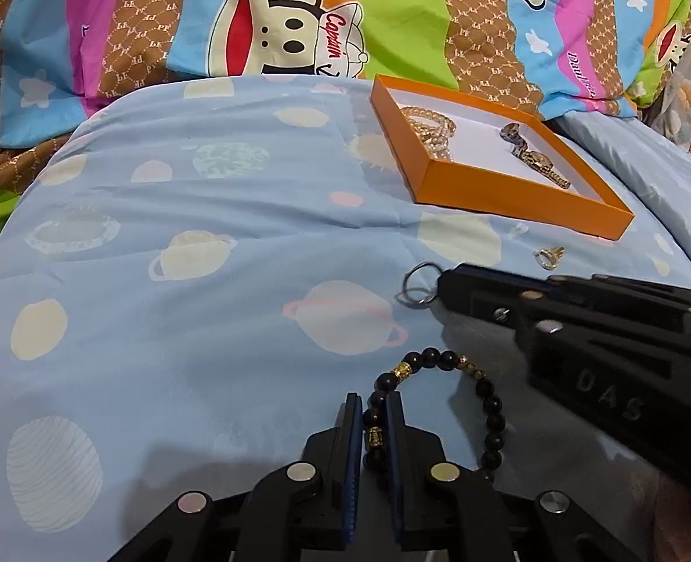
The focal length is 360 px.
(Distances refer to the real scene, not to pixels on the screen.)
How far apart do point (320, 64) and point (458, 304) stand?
393mm

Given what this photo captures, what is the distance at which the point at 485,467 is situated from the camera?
4.39 inches

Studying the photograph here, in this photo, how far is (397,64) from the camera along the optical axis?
0.443 metres

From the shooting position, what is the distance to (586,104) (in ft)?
1.639

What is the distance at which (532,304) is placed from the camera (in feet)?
0.348

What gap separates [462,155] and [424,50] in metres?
0.278

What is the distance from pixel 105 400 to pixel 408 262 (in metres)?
0.154

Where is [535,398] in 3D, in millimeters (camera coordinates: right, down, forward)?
(84, 52, 137)

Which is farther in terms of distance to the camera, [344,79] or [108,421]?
[344,79]

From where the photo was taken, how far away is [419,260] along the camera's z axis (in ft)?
0.604

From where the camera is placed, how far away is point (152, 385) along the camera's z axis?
0.386 ft

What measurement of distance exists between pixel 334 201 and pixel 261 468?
0.149 meters

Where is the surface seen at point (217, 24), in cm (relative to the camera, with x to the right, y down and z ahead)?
(-17.4, -34.0, 36.1)

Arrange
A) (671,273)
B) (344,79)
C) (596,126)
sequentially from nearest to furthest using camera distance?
(671,273)
(344,79)
(596,126)

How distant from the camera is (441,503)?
6.2 centimetres

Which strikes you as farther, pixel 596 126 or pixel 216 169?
pixel 596 126

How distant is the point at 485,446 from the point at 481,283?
6.5 cm

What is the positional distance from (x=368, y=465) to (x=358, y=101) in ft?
1.080

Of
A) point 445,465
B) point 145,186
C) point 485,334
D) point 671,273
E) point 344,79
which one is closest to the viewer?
point 445,465

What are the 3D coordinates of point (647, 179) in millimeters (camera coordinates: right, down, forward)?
(411, -154, 349)

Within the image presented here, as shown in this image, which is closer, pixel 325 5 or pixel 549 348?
pixel 549 348

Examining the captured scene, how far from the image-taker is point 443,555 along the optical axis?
0.091 metres

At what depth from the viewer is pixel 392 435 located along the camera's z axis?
8.7 centimetres
